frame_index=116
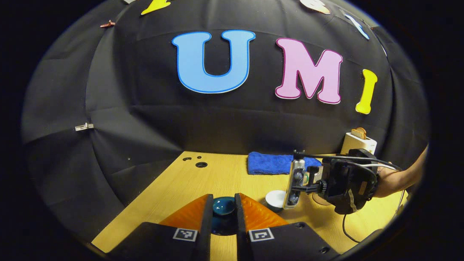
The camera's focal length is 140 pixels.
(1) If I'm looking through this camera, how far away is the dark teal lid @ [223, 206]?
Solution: The dark teal lid @ [223, 206] sits about 0.108 m away.
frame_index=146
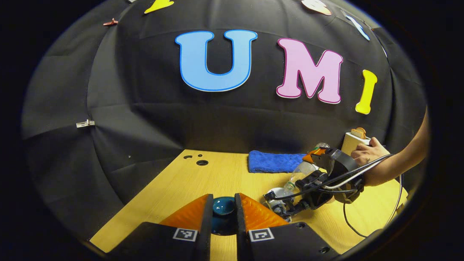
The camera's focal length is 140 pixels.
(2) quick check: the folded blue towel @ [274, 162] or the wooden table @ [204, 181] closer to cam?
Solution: That would be the wooden table.
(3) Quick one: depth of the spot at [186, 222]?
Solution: Estimated at 0.074 m.
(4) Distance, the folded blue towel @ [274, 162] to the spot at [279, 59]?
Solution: That's roughly 0.502 m.
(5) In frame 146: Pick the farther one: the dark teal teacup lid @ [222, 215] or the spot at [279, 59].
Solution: The spot at [279, 59] is deeper.
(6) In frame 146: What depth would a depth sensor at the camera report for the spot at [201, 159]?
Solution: It's about 0.629 m away.
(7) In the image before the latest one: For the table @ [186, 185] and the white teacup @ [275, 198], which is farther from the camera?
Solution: The more distant is the table.
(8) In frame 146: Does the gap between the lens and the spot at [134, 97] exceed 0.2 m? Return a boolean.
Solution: True
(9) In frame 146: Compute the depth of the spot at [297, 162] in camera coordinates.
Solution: 0.558 m, roughly.
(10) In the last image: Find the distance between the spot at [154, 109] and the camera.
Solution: Roughly 0.557 m.
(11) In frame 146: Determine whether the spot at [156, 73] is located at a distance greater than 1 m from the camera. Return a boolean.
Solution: False
